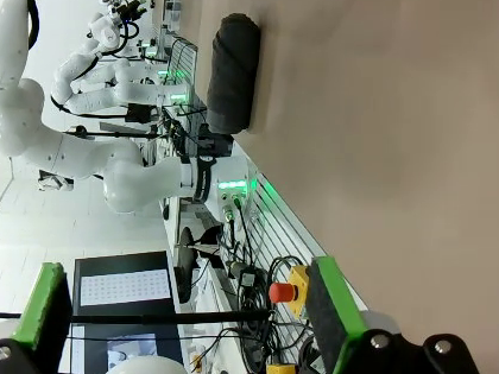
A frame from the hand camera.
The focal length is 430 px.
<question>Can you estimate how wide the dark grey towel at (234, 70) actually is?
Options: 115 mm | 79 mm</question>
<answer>79 mm</answer>
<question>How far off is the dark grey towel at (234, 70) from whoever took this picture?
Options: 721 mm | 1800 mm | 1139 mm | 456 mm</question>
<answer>721 mm</answer>
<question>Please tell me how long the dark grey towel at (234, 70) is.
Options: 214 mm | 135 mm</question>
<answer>214 mm</answer>
